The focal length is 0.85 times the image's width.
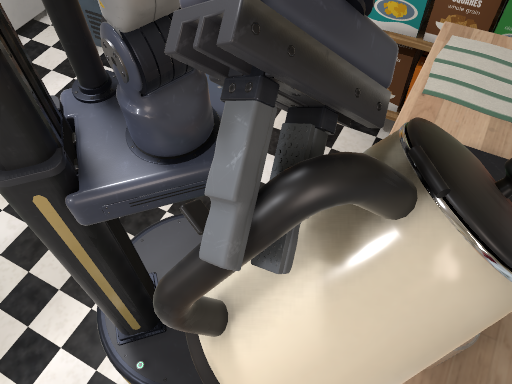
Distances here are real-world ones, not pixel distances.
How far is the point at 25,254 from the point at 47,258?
92 mm

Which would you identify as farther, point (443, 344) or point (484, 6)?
point (484, 6)

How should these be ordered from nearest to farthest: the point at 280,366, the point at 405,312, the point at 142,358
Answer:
the point at 405,312, the point at 280,366, the point at 142,358

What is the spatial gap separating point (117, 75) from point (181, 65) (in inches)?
3.70

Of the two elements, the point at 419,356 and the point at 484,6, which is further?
the point at 484,6

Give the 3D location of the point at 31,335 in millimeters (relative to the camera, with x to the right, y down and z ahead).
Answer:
(-762, 487, 1487)

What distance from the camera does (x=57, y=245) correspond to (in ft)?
2.593

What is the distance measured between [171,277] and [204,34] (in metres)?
0.122

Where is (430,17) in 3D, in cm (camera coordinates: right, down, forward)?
(59.0, -59.0, 148.3)

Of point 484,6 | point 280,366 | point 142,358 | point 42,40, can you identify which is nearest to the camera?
point 280,366

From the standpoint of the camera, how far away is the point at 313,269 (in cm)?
24.8

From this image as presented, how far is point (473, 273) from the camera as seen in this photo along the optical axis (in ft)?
0.696

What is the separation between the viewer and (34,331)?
1495 millimetres

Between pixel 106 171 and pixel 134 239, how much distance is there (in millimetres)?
730

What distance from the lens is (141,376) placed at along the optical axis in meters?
1.154

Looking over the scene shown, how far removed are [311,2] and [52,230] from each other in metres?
0.697

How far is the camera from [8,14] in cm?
239.7

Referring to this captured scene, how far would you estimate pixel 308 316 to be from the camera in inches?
9.81

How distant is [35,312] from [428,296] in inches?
63.46

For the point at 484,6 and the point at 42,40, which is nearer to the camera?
the point at 484,6

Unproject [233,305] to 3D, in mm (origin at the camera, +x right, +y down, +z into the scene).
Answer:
(-14, 73, 281)

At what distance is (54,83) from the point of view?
2255mm

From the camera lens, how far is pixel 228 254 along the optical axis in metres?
0.188
